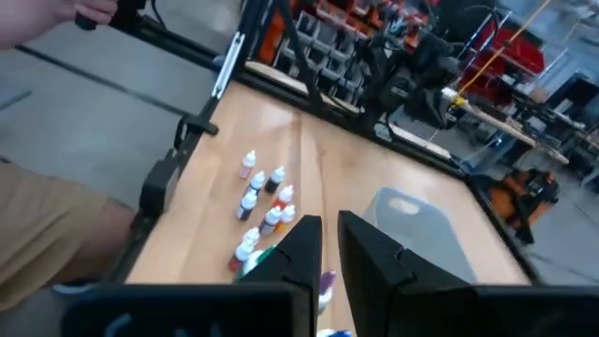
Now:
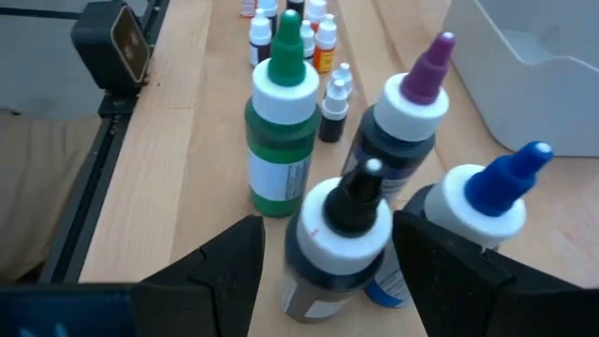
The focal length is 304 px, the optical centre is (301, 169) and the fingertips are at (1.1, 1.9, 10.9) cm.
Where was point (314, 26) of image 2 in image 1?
[281, 205]
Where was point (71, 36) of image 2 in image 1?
[144, 182]
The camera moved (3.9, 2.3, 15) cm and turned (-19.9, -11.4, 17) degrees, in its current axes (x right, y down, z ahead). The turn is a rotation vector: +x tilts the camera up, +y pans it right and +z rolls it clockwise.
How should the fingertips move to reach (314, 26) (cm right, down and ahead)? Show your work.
Match in image 1: (281, 205)
Lens distortion: small
Without the rotation = (281, 205) rotated by (19.9, 11.4, -17) degrees = (337, 94)
Disparity in y = 94 - 26 = 68 px
Pixels from centre = 94 - 169 = -75 px
Depth = (focal length × move down - pixels from centre × move ahead) / disparity = (304 × 2.3 - (-75) × 15) / 68 = (699.2 - (-1125)) / 68 = 1824.2 / 68 = 26.8 cm
Right of the camera = (x - centre x) × depth / focal length = (314 - 301) × 26.8 / 304 = 1.1 cm
Down from the camera = (y - centre y) × depth / focal length = (26 - 169) × 26.8 / 304 = -12.6 cm
Offset = (right, down, depth) - fingertips = (1.1, -12.6, 26.8) - (1.1, 1.9, 10.9) = (0.0, -14.5, 15.9) cm
If I closed now, would that point be between the fingertips? no
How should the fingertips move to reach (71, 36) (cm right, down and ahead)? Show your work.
Match in image 1: (144, 182)
Lens distortion: small
Without the rotation = (144, 182) rotated by (19.9, 11.4, -17) degrees = (206, 113)
Disparity in x = 206 - 71 = 135 px
Pixels from centre = 206 - 301 = -95 px
Depth = (focal length × move right - pixels from centre × move ahead) / disparity = (304 × 3.9 - (-95) × 15) / 135 = (1185.6 - (-1425)) / 135 = 2610.6 / 135 = 19.3 cm
Right of the camera ≈ -14.8 cm
Down from the camera ≈ -8.6 cm
Offset = (right, down, depth) - fingertips = (-14.8, -8.6, 19.3) - (1.1, 1.9, 10.9) = (-15.9, -10.5, 8.4) cm
If I closed now, would that point be between the fingertips? no
